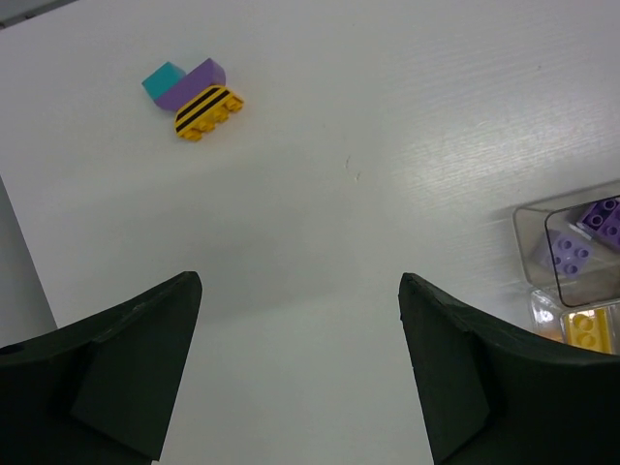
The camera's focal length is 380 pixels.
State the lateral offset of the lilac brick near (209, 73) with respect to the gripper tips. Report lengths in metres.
Left 0.081m
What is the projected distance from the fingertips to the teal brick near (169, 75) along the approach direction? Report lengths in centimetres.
Roughly 23.0cm
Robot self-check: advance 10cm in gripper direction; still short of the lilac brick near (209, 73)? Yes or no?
Yes
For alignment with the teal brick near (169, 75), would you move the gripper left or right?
Left
